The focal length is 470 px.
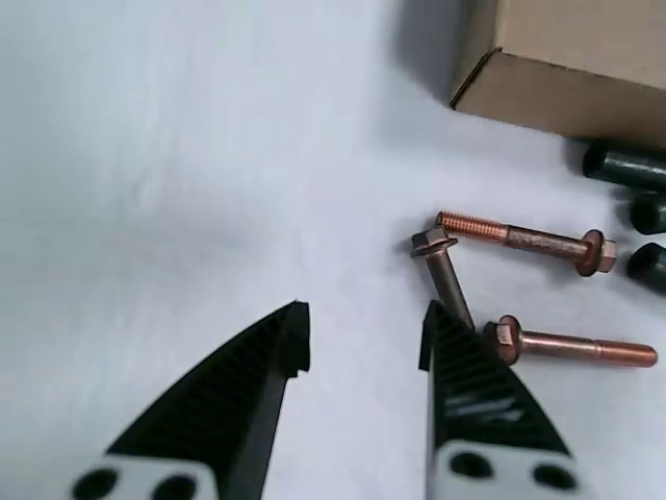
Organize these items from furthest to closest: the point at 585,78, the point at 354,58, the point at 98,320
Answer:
the point at 354,58 → the point at 98,320 → the point at 585,78

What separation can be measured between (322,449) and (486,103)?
0.16 m

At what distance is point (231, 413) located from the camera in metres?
0.09

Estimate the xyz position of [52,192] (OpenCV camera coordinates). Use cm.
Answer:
(-12.2, -2.5, 20.5)

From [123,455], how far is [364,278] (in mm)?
137

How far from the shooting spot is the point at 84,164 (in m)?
0.21

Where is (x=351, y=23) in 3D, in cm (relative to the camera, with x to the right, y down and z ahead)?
(0.8, -10.8, 22.5)

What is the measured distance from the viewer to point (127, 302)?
19.9cm

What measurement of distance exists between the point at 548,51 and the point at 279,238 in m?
0.13

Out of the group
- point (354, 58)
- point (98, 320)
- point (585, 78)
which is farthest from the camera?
point (354, 58)

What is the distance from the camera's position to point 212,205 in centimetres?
20.8

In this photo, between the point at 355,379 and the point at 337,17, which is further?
the point at 337,17

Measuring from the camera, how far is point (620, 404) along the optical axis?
0.20 meters

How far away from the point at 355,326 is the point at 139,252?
0.322 ft

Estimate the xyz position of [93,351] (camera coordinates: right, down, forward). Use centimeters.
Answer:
(-9.9, 4.2, 19.5)

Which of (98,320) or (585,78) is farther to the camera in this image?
(98,320)

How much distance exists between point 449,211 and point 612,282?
0.08m

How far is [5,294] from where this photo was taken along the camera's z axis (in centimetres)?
19.7

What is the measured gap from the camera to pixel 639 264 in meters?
0.20

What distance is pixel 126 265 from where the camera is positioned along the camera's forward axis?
0.661 feet

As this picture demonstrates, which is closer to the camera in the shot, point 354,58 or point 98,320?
point 98,320

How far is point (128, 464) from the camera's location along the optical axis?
0.247 feet
